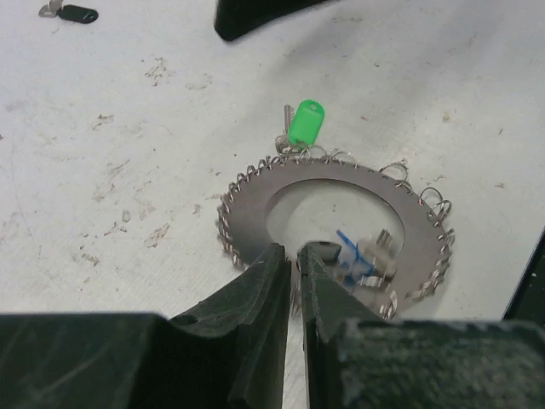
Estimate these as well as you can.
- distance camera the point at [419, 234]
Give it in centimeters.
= 23.8
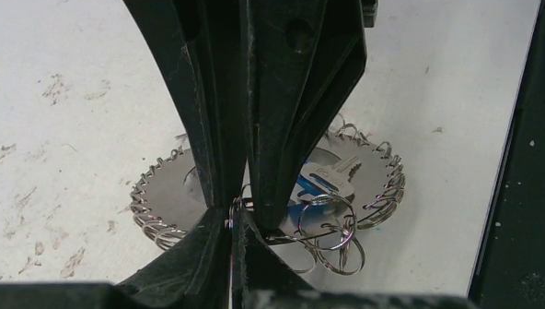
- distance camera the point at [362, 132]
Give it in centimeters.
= 26.8
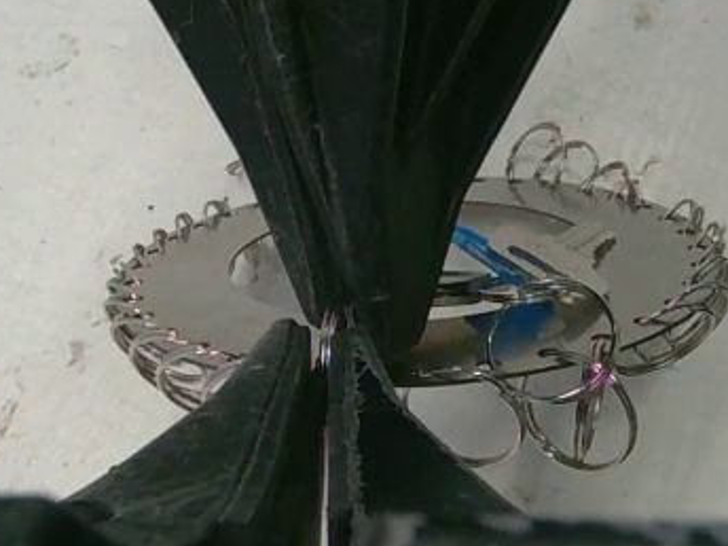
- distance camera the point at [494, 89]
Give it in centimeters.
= 15.0
